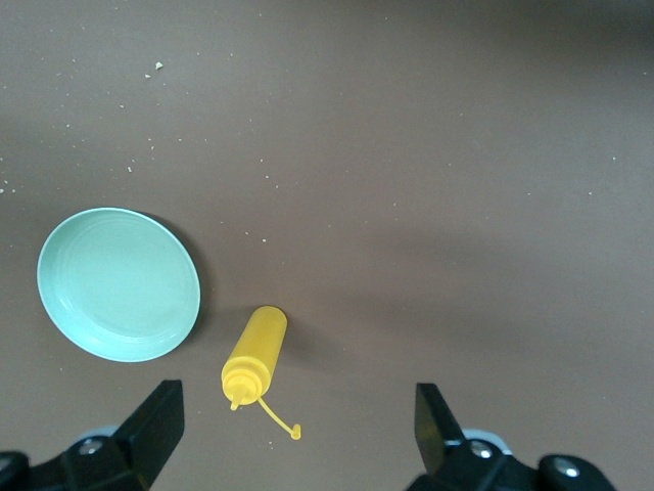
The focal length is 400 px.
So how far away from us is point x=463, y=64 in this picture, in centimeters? Approx. 42.2 cm.
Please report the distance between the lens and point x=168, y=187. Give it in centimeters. Approx. 46.7 cm.
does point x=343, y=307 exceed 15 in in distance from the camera Yes.
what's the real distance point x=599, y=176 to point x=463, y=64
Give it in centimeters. Approx. 20.2 cm.
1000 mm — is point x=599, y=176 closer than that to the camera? Yes.
